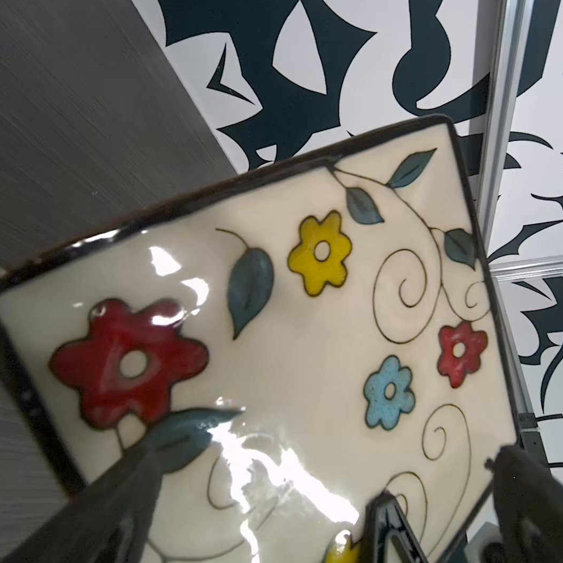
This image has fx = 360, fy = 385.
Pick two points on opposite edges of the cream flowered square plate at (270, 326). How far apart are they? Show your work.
Actual span ≈ 22.3 cm
Edges: (53, 464), (499, 315)
Span in pixels = √((499 − 53)² + (464 − 315)²) = 470 px
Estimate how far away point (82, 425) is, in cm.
10.6
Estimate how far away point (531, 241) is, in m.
0.797
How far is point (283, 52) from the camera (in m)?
0.465
